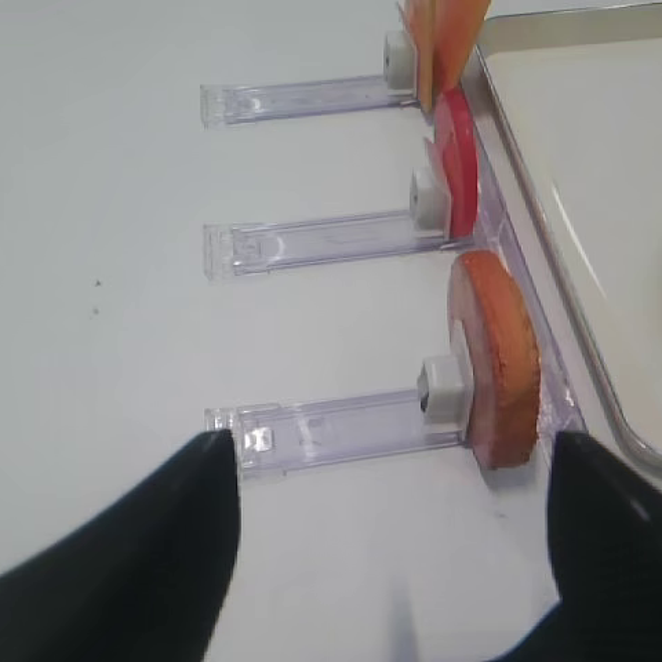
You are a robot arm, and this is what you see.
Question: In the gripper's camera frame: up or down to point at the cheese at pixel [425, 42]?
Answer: Up.

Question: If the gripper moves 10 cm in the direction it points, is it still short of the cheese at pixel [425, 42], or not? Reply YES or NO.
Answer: YES.

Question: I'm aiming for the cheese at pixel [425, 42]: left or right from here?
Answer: Right.

